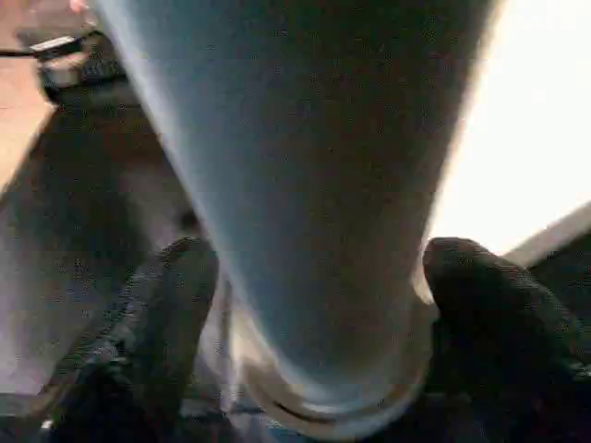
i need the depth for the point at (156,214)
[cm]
18.3 centimetres

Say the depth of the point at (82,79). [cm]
25.3 centimetres

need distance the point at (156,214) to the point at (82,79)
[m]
0.144 metres

